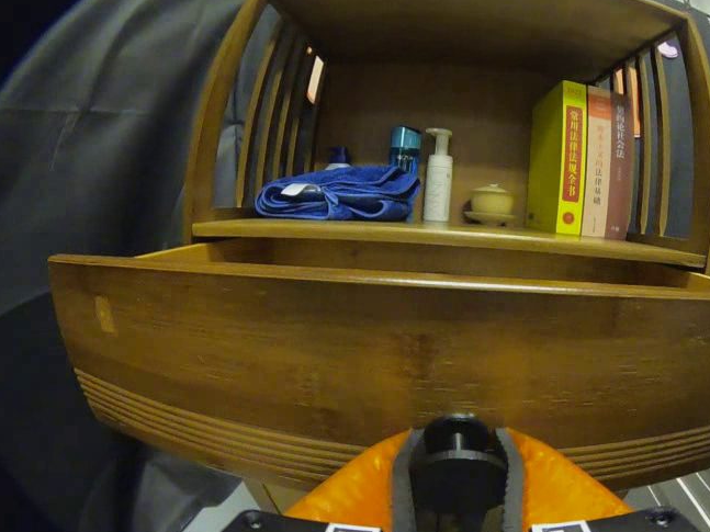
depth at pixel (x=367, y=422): 16.4cm.
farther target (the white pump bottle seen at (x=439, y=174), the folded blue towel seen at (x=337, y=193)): The white pump bottle.
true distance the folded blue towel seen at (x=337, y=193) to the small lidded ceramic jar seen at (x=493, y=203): 27.0cm.
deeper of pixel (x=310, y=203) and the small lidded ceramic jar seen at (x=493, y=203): The small lidded ceramic jar seen at (x=493, y=203).
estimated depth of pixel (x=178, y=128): 85.1cm.
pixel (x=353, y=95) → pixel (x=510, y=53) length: 31.1cm.
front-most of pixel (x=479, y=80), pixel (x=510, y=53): Pixel (x=510, y=53).
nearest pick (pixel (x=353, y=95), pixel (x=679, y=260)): Pixel (x=679, y=260).
